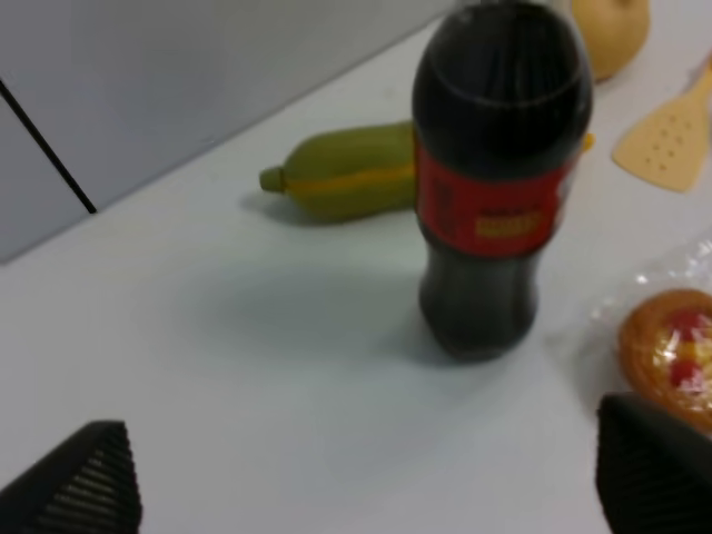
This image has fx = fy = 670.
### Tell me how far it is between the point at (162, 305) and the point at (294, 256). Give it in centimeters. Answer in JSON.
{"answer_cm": 7.2}

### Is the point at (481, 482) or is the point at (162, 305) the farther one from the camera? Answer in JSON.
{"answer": "point at (162, 305)"}

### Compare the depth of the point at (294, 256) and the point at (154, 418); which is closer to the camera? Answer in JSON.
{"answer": "point at (154, 418)"}

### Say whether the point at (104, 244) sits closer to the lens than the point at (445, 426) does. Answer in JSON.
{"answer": false}

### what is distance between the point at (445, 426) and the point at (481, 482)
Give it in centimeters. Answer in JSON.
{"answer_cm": 2.8}

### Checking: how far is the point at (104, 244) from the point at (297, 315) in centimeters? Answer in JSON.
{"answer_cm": 12.3}

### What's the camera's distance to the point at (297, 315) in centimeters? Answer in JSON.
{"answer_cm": 33.7}

